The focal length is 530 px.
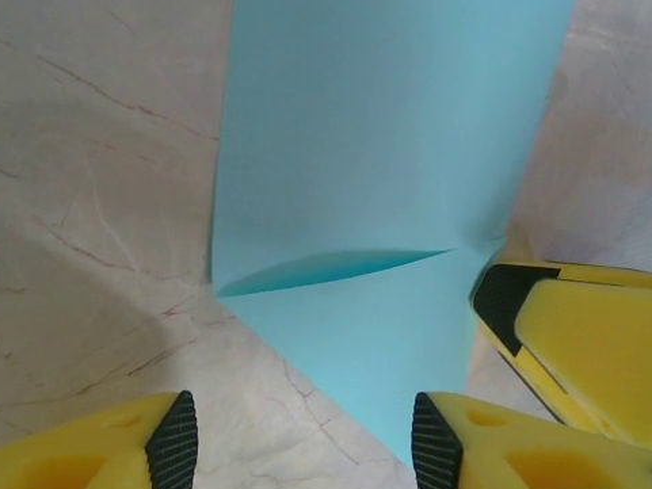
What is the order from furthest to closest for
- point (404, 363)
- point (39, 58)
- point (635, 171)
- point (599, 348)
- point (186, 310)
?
point (635, 171) → point (404, 363) → point (599, 348) → point (186, 310) → point (39, 58)

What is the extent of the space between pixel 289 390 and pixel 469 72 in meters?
0.084

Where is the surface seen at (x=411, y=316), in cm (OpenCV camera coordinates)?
(2.3, 1.9, 14.6)

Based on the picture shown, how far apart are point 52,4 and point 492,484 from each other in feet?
0.254

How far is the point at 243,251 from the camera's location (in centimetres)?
9.8

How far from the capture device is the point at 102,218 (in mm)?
77

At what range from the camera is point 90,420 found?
7.8cm

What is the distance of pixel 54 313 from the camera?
0.078 m

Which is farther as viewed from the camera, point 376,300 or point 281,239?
point 376,300

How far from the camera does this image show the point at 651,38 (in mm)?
176

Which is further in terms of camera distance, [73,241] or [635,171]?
[635,171]

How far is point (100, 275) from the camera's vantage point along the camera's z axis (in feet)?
0.264

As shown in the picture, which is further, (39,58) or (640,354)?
(640,354)

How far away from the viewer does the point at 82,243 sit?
7.6 cm

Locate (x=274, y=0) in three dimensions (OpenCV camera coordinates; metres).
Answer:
(-0.008, -0.038, 0.081)

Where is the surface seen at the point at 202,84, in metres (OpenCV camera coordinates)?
(-0.019, -0.024, 0.079)

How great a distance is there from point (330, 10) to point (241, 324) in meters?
0.061

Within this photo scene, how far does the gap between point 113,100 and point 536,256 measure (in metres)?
0.154

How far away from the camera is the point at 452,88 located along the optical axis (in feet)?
0.389

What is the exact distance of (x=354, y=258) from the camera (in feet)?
0.393

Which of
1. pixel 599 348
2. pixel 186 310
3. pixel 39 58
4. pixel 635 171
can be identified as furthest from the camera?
pixel 635 171

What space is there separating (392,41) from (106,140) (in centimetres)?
5.7
